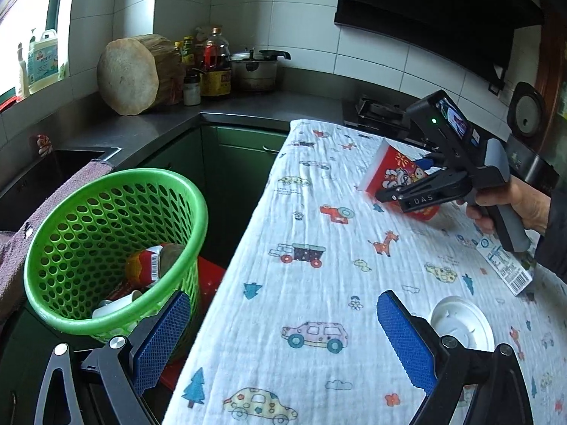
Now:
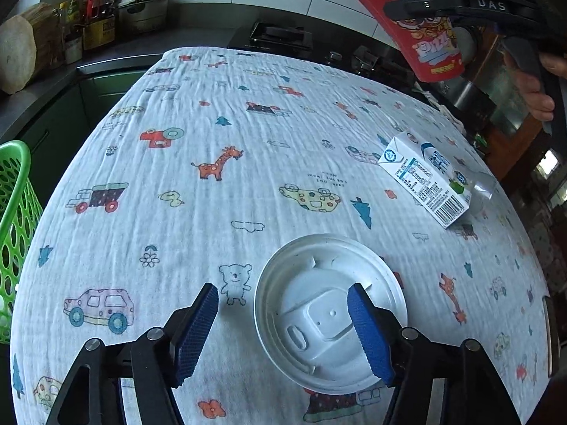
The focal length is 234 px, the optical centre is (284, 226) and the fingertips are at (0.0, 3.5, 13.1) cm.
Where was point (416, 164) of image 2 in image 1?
[501, 250]
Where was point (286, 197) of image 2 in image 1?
[428, 271]
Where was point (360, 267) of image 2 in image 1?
[470, 318]
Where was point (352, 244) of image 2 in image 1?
[468, 303]
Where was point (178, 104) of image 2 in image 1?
[338, 185]
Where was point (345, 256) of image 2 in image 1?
[464, 311]
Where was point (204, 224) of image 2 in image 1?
[387, 286]
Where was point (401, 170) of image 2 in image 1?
[490, 254]
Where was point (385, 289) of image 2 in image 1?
[483, 333]
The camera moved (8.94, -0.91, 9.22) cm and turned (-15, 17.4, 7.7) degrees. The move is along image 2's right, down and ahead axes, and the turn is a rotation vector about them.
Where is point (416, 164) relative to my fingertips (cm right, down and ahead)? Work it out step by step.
In image 1: (501, 250)
Lens distortion: too large to triangulate
Depth by eye ~ 20.5 cm
Right of the camera ~ 13.5 cm
Down from the camera ~ -6.3 cm
Offset = (right, down, depth) - fingertips = (13.5, -6.3, 20.5) - (0.0, 3.5, 13.1) = (13.5, -9.8, 7.4) cm
Would closing now pinch that exact spot? no
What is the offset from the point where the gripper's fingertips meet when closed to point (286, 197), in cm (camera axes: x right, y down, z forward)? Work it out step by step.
In image 1: (428, 271)
Lens distortion: too large to triangulate
Depth by eye ~ 18.0 cm
Right of the camera = (x - centre x) * depth / focal length = (286 - 284) * 18.0 / 234 = 0.2 cm
Down from the camera = (y - centre y) * depth / focal length = (197 - 226) * 18.0 / 234 = -2.2 cm
Offset = (right, down, depth) - fingertips = (0.2, -2.2, 18.0) - (0.0, 3.5, 13.1) = (0.2, -5.7, 4.9) cm
Would closing now pinch that exact spot? no
